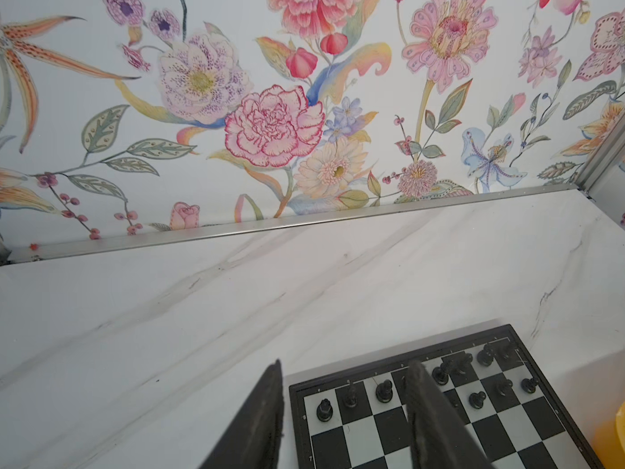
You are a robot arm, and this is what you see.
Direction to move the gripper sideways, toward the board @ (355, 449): right.
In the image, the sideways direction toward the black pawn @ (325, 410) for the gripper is left.
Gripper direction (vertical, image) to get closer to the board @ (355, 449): down.
